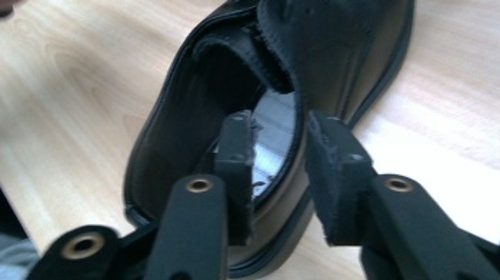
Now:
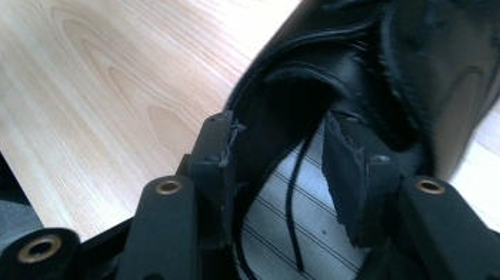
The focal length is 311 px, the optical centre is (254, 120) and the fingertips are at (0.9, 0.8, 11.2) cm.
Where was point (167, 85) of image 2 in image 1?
[140, 97]
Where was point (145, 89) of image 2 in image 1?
[120, 102]
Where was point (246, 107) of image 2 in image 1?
[185, 85]
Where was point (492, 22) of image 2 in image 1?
[356, 15]
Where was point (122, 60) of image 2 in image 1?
[103, 82]
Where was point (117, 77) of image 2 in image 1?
[99, 95]
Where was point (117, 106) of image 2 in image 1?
[97, 118]
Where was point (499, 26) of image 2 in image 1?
[366, 20]
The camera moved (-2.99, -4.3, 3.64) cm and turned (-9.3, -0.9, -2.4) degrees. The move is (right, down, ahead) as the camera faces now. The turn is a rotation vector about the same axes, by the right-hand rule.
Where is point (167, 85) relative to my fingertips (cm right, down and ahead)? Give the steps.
Same point in image 1: (140, 97)
Lens distortion: small
Without the rotation = (140, 97) rotated by (9.3, 0.9, 2.4) degrees = (145, 41)
Parallax in y = 41 - 85 = -44 px
Pixels from centre = 41 - 120 = -79 px
Depth = (focal length * move down - pixels from centre * move ahead) / parallax = (311 * (-4.3) - (-79) * 3.64) / (-44) = (-1337.3 - (-287.56)) / (-44) = -1049.74 / (-44) = 23.9 cm
Right of the camera = (x - centre x) * depth / focal length = (167 - 254) * 23.9 / 311 = -6.7 cm
Down from the camera = (y - centre y) * depth / focal length = (85 - 120) * 23.9 / 311 = -2.7 cm
Offset = (right, down, depth) - fingertips = (-6.7, -2.7, 23.9) - (0.9, 0.8, 11.2) = (-7.6, -3.5, 12.7) cm
Between the fingers? no
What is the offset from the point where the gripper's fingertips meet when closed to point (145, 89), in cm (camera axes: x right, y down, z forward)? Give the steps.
Same point in image 1: (120, 102)
Lens distortion: small
Without the rotation = (120, 102) rotated by (9.3, 0.9, 2.4) degrees = (125, 45)
Parallax in y = 45 - 89 = -44 px
Pixels from centre = 45 - 120 = -75 px
Depth = (focal length * move down - pixels from centre * move ahead) / parallax = (311 * (-4.3) - (-75) * 3.64) / (-44) = (-1337.3 - (-273)) / (-44) = -1064.3 / (-44) = 24.2 cm
Right of the camera = (x - centre x) * depth / focal length = (145 - 254) * 24.2 / 311 = -8.5 cm
Down from the camera = (y - centre y) * depth / focal length = (89 - 120) * 24.2 / 311 = -2.4 cm
Offset = (right, down, depth) - fingertips = (-8.5, -2.4, 24.2) - (0.9, 0.8, 11.2) = (-9.4, -3.2, 13.0) cm
Between the fingers? no
